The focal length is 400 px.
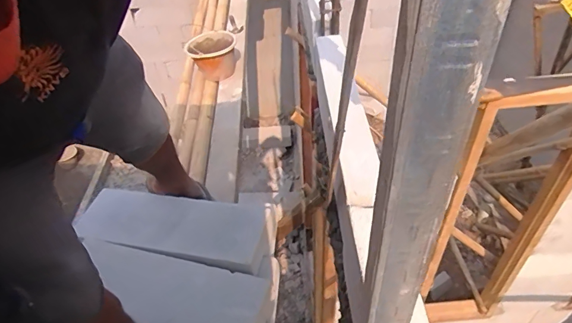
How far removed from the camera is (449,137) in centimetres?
19.4

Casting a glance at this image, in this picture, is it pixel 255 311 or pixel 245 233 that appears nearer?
pixel 255 311

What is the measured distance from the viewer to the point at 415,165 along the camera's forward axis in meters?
0.21

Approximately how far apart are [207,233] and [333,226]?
45.4cm

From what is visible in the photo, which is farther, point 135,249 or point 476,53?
point 135,249

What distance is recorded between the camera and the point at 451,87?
0.17 metres

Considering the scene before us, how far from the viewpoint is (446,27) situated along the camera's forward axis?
0.513ft

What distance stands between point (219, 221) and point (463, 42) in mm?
1109

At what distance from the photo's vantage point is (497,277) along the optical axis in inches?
77.66

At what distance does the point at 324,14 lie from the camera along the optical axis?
1.12m

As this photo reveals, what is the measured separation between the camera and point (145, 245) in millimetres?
1041

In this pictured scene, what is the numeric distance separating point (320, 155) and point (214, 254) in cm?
39.0

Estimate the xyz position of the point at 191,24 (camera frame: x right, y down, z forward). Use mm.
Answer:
(-584, -846, 2494)

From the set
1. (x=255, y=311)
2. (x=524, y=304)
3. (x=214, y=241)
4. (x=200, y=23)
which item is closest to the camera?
(x=255, y=311)

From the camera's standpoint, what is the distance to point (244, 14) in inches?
95.33

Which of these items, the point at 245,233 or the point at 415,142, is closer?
the point at 415,142

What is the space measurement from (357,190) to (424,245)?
439 mm

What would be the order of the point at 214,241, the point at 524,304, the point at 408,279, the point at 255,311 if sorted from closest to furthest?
the point at 408,279
the point at 255,311
the point at 214,241
the point at 524,304

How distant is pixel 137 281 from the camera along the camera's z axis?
3.090 ft

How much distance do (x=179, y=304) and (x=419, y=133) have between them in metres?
0.88

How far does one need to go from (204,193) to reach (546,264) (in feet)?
6.05

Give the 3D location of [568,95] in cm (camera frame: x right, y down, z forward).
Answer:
(95.0, -22.3, 135.4)

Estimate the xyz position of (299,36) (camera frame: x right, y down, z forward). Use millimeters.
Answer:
(70, -624, 2014)
